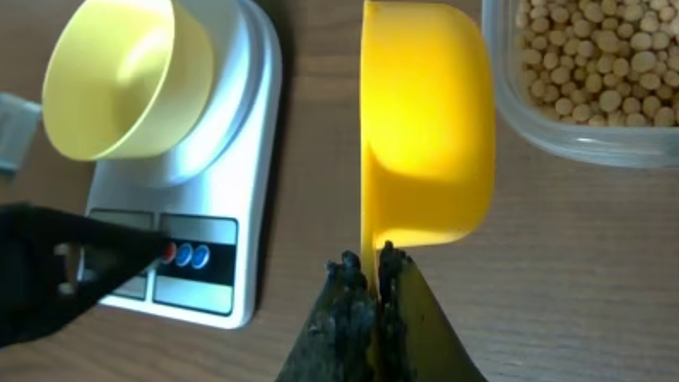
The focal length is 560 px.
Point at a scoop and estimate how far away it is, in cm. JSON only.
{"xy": [425, 83], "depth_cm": 10.3}
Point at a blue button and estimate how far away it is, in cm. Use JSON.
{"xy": [200, 257], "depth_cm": 33.2}
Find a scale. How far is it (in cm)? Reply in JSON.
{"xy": [188, 191], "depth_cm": 34.8}
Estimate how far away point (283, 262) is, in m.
0.326
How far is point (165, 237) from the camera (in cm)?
35.0
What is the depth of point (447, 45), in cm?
10.6
